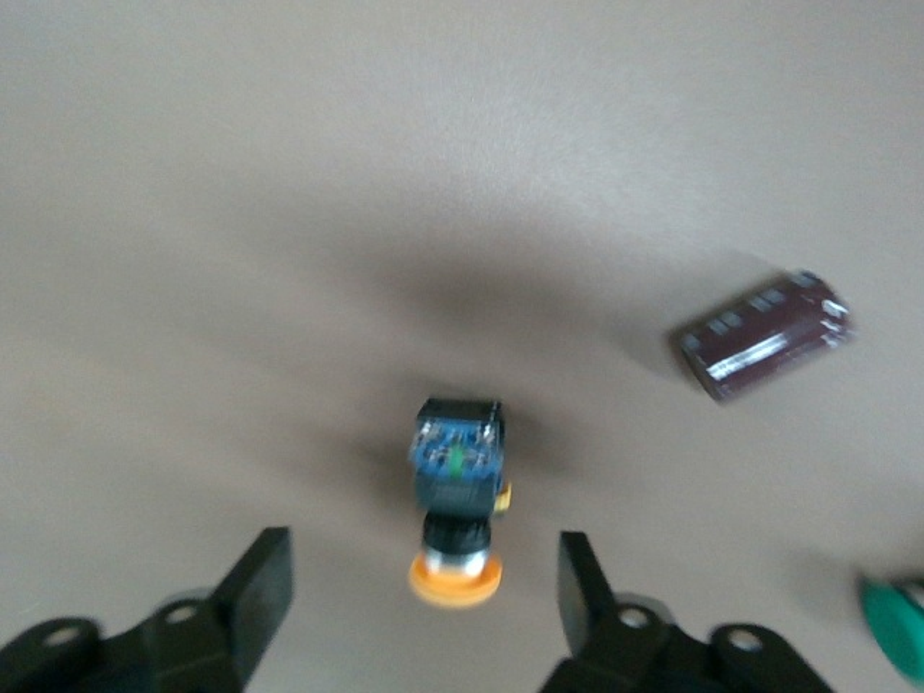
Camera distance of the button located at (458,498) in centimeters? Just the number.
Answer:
21.7
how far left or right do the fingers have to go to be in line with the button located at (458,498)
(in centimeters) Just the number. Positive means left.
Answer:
-0.8
